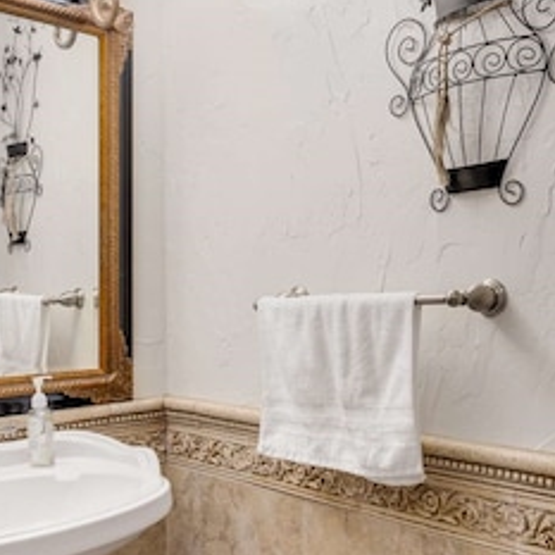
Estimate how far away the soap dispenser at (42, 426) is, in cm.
146.9
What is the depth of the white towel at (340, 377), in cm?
123.0
